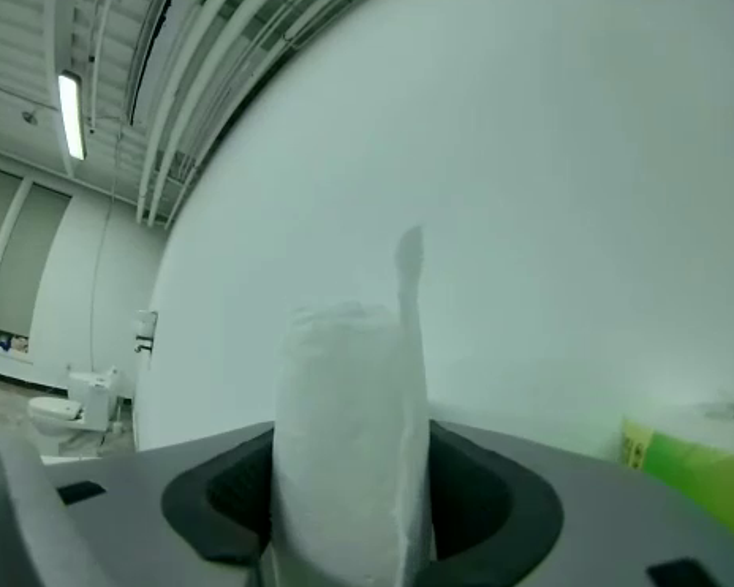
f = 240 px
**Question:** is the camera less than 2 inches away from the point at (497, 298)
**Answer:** No.

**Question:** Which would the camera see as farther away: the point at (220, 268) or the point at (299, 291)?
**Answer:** The more distant is the point at (220, 268).

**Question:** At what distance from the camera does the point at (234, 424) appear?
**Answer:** 10.2 inches from the camera.

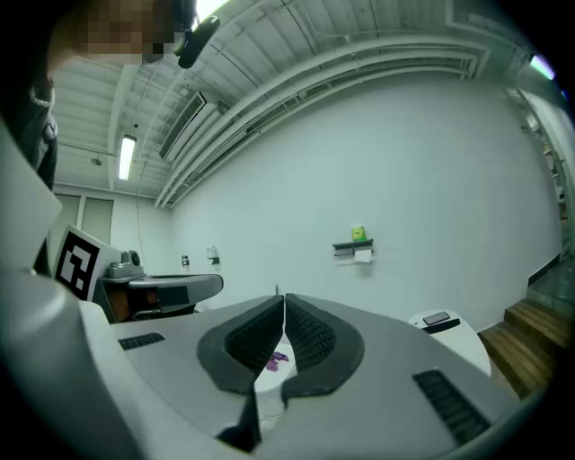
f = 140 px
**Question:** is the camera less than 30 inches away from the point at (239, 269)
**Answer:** No.

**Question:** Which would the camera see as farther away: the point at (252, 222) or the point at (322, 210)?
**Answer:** The more distant is the point at (252, 222).

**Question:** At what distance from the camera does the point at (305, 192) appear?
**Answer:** 47.8 inches from the camera.

